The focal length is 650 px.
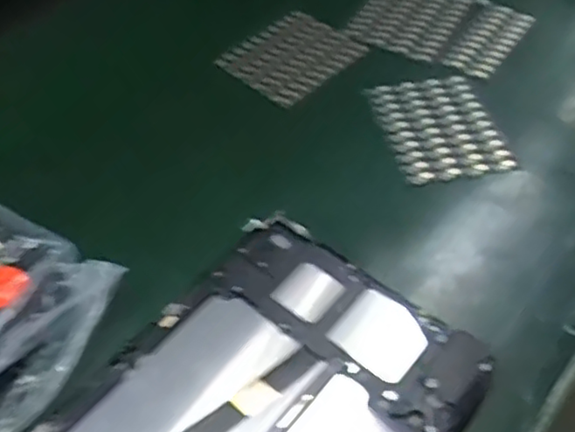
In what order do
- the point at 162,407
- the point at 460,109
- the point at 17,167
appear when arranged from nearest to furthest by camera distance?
1. the point at 162,407
2. the point at 460,109
3. the point at 17,167

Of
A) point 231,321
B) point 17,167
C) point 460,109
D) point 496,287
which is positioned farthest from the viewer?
point 17,167

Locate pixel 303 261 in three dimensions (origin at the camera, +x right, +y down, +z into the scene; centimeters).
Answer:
(0.9, 2.6, 36.5)

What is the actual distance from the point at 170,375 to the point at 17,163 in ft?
2.919

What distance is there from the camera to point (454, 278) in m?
0.400

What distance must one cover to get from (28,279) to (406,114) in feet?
0.940

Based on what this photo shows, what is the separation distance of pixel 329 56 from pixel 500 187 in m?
0.170

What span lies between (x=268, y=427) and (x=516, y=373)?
144 mm

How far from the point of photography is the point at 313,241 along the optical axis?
37.3 cm

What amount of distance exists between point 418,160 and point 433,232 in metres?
0.058

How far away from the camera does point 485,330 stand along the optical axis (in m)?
0.377

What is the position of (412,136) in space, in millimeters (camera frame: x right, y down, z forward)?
(88, -56, 468)

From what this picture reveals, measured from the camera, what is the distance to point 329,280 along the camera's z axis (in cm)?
35.9

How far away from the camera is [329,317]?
1.141ft

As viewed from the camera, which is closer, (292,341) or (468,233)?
(292,341)

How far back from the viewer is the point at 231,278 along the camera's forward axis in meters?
0.356

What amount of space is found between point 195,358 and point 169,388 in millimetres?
20

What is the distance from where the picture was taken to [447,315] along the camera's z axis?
1.255 ft

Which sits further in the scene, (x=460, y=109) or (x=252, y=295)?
(x=460, y=109)

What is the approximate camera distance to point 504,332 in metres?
0.376

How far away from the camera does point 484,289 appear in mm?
393

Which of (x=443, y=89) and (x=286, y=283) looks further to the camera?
(x=443, y=89)

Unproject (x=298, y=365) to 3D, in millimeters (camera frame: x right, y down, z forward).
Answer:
(6, 77, 331)
